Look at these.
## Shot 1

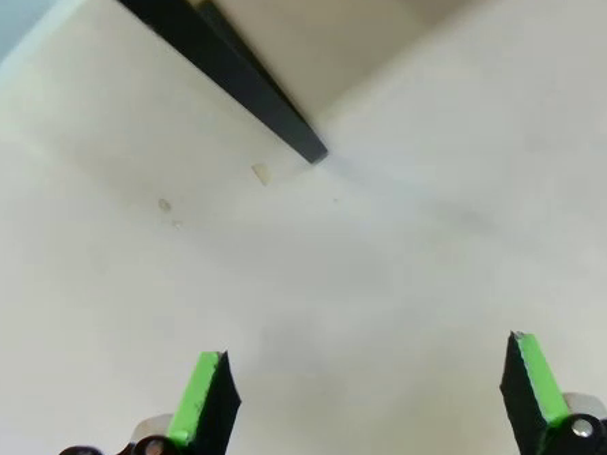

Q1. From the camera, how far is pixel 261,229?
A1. 26.0 centimetres

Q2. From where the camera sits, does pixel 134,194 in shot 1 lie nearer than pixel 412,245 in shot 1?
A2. No

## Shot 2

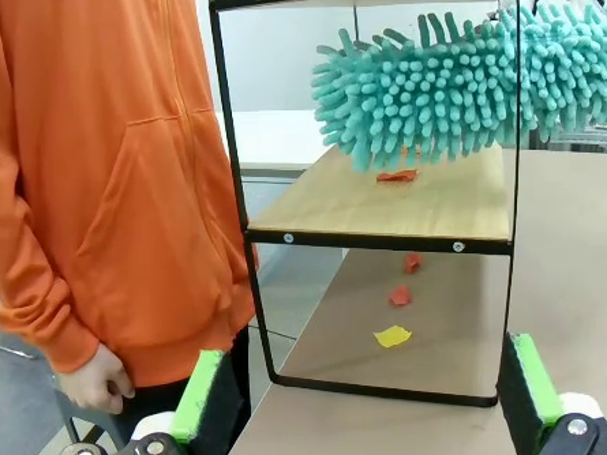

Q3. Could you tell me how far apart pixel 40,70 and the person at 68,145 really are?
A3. 7.9 centimetres

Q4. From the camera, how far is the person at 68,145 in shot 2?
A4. 44.1 centimetres

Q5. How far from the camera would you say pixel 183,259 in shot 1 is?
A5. 27.0 centimetres

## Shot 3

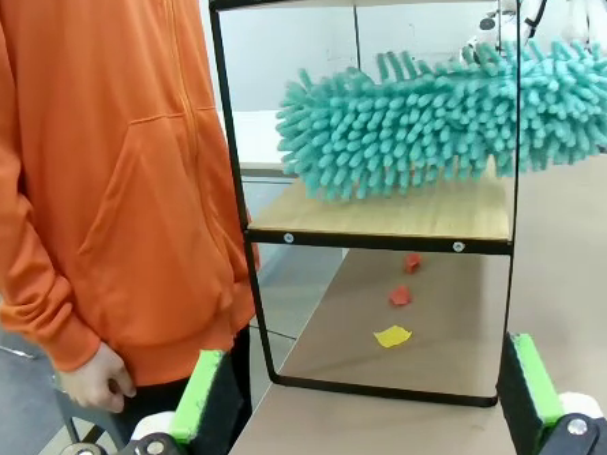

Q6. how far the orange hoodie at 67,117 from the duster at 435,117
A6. 34.5 centimetres

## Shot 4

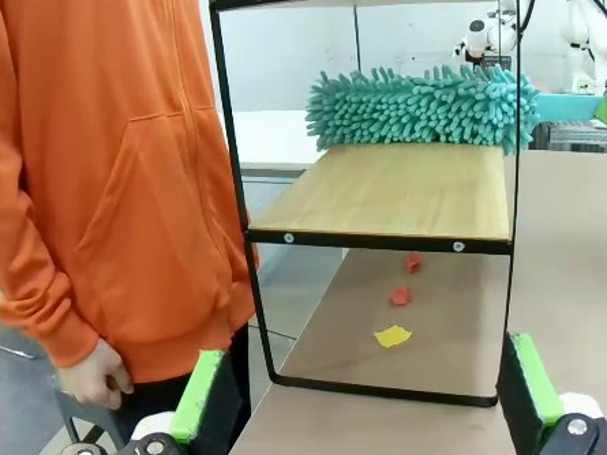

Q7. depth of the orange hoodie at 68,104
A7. 47.0 centimetres

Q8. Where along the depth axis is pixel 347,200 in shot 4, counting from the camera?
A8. 41.1 centimetres

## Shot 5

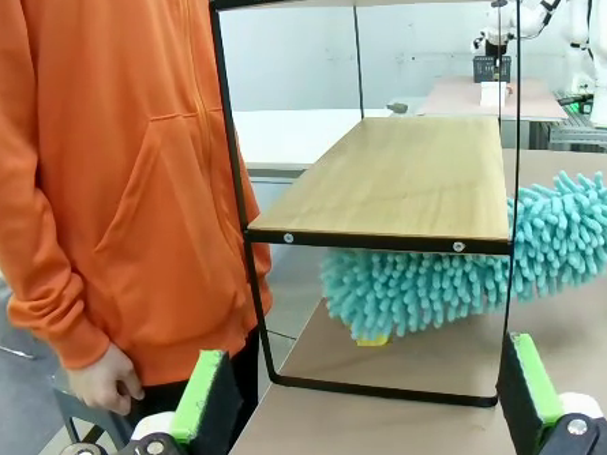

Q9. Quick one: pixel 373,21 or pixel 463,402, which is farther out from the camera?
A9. Pixel 373,21

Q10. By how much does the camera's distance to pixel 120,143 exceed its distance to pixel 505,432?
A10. 16.9 centimetres

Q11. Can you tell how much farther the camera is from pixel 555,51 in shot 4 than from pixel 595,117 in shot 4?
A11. 240.9 centimetres

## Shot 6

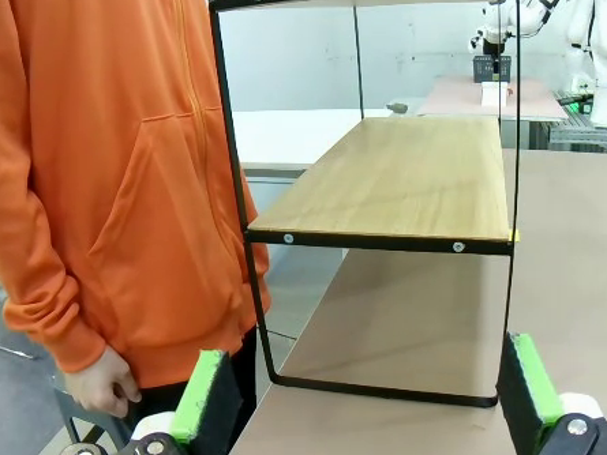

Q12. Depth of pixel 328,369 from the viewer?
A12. 46.0 centimetres

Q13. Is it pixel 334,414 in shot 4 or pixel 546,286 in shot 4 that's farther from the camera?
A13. Pixel 546,286 in shot 4

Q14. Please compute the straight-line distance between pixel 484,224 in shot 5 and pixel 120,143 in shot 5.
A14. 39.2 centimetres

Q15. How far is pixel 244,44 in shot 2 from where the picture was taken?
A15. 222.7 centimetres

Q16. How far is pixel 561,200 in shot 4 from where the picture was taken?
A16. 75.0 centimetres

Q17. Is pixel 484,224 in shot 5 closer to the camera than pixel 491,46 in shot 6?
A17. Yes

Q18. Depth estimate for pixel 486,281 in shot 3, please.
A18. 56.7 centimetres

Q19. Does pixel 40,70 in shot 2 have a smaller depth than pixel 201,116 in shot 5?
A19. Yes

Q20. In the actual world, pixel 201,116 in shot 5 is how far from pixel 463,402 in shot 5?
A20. 44.8 centimetres

